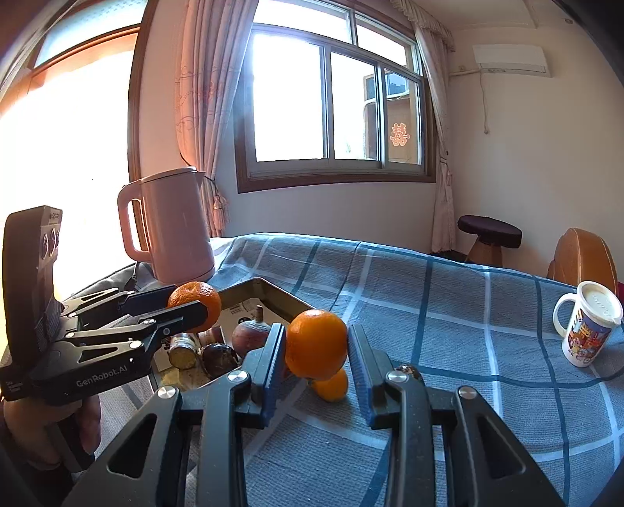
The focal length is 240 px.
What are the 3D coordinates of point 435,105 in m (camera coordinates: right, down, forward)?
(1.107, -1.492, 1.603)

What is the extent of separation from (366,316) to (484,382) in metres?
0.18

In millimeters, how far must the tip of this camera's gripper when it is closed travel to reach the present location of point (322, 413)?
116

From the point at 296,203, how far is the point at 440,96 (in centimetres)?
172.9

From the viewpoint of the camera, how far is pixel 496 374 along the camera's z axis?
0.644 feet

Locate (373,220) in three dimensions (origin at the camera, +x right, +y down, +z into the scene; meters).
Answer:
(0.436, -0.355, 1.719)

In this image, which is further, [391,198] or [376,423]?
[391,198]

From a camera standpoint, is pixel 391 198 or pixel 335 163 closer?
pixel 335 163

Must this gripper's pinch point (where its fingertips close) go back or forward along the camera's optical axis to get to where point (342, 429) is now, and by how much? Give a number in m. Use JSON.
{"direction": "forward", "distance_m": 0.045}

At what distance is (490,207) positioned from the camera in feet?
5.93

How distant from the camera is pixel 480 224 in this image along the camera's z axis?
156.2 cm

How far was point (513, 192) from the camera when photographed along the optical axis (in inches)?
61.72

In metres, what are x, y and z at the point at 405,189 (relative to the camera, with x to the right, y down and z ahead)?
(0.750, -0.659, 1.815)

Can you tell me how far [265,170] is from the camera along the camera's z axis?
1.21 meters

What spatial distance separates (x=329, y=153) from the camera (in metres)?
1.40

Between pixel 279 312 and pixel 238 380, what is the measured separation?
26.9 centimetres

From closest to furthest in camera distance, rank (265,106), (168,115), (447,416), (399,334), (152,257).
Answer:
(447,416) → (399,334) → (152,257) → (168,115) → (265,106)

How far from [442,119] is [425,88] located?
357 mm

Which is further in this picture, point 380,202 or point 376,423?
point 380,202

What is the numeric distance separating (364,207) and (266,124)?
0.87 m

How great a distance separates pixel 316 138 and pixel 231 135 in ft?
1.90

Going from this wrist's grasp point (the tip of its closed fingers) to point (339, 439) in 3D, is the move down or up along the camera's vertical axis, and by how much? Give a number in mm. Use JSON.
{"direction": "down", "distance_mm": 109}

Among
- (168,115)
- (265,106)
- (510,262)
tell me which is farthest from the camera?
(510,262)

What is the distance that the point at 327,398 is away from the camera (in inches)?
7.81

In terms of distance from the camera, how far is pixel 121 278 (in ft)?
1.34

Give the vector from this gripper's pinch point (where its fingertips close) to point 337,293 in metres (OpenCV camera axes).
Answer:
(0.034, 0.003, 0.243)

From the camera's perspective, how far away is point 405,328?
0.30m
